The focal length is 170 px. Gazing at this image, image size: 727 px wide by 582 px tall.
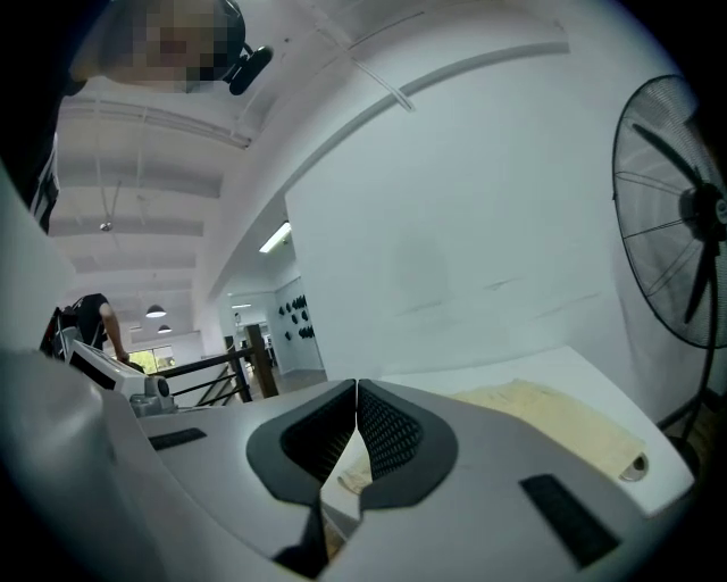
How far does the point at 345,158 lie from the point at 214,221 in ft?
9.76

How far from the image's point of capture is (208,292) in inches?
113.09

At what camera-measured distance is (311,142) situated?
0.92 meters

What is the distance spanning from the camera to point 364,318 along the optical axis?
2.763 ft

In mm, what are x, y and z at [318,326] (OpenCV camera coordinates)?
(-266, 209, 1032)

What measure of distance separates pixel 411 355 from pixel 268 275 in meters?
4.51

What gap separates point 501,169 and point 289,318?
4.53 metres

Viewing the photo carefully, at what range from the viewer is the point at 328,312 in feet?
3.20

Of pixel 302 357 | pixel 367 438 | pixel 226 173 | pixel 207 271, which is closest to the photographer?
pixel 367 438

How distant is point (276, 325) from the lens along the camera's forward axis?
4307mm

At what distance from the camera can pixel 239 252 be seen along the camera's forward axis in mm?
1866

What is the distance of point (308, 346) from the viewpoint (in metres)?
3.85

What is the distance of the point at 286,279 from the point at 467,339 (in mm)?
3997

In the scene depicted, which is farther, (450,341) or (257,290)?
(257,290)

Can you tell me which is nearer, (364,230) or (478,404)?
(478,404)

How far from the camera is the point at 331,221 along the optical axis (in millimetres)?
930

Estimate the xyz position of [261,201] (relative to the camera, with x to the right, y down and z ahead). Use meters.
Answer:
(-0.889, -0.813, 1.298)

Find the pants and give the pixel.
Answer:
(557, 416)
